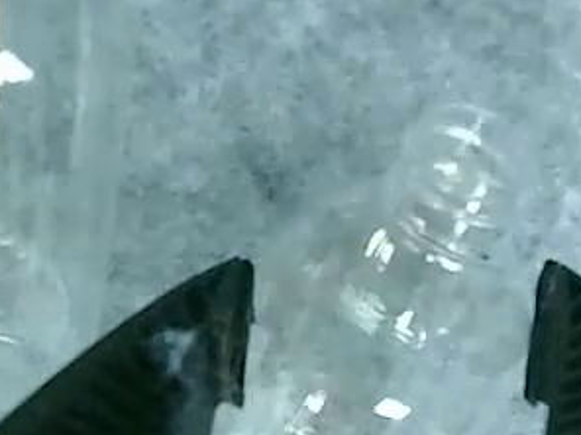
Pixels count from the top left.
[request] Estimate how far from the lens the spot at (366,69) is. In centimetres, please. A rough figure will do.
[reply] 13 cm
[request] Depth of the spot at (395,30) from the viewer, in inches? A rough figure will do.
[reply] 5 in
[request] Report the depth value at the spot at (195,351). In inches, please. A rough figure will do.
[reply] 4 in
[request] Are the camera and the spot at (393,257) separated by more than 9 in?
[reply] no
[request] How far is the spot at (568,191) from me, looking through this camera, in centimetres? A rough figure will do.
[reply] 14 cm
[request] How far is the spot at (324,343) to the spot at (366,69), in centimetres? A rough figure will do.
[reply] 6 cm
